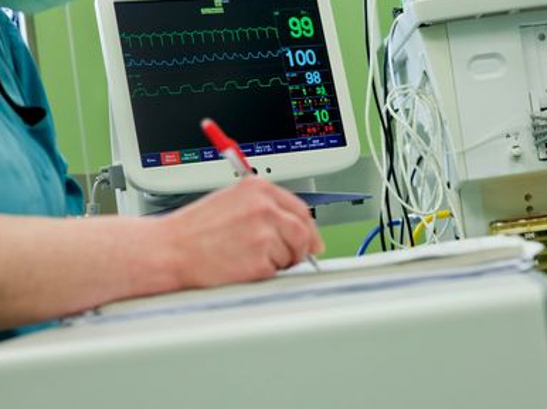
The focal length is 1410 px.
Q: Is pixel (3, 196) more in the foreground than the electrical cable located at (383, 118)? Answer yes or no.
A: Yes
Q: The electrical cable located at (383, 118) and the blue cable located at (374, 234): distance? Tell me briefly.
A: 0.8 ft or so.
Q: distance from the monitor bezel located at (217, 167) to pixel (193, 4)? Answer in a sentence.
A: That's roughly 0.8 ft.
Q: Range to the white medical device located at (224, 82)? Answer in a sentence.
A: That's 6.7 ft.
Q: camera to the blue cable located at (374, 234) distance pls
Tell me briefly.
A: Roughly 7.4 ft.
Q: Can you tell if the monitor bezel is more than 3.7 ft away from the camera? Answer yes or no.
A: Yes
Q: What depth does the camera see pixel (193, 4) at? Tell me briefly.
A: Depth: 6.8 ft.
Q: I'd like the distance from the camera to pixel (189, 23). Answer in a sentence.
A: The camera is 6.7 ft from pixel (189, 23).
